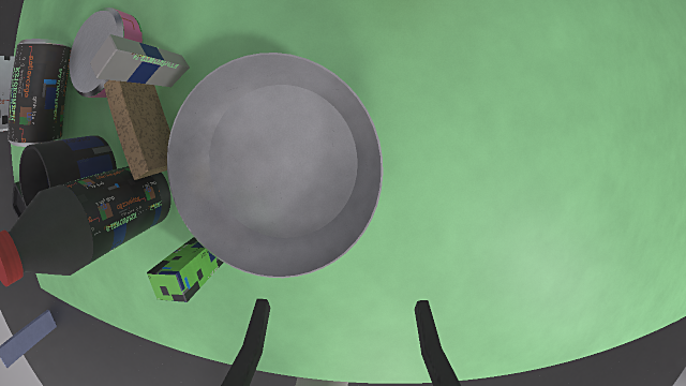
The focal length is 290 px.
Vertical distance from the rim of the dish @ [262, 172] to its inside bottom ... 1.4 inches
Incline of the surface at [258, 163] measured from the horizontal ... 0 degrees
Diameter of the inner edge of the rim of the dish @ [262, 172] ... 5.8 inches
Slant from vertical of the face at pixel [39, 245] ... 28 degrees
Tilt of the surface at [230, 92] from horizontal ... 59 degrees
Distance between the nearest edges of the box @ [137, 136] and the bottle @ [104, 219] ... 0.3 inches
